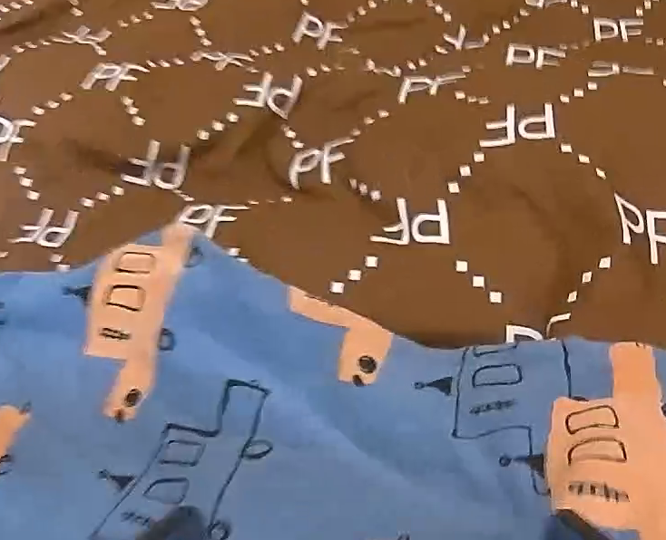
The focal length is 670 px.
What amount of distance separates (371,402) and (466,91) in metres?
0.196

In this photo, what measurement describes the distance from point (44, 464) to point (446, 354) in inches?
5.88

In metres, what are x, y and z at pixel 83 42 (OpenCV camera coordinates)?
(-0.166, -0.156, 0.416)

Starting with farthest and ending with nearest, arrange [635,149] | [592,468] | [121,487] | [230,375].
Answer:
[635,149], [230,375], [121,487], [592,468]

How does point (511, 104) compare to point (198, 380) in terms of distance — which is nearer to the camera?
point (198, 380)

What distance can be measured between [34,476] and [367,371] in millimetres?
124

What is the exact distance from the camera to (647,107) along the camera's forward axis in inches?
11.71

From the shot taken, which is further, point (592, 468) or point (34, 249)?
point (34, 249)

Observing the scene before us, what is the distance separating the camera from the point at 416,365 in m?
0.231

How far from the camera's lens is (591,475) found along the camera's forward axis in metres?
0.177

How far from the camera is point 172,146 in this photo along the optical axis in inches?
14.48

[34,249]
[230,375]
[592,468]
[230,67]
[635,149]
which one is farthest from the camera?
[230,67]

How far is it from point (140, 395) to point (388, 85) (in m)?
0.232

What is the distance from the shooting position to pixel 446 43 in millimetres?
448

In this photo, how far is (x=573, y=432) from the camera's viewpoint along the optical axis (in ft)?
0.630

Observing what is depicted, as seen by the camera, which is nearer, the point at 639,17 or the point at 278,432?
the point at 278,432

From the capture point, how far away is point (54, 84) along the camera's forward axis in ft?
1.263

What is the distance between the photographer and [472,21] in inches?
18.07

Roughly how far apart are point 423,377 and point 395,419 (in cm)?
2.1

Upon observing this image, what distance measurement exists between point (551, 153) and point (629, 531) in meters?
0.180

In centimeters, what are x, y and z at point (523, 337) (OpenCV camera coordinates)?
(7.1, 2.4, 24.5)

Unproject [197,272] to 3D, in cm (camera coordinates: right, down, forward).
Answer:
(-5.7, 0.0, 28.1)

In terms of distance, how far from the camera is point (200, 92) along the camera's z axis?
38.7cm
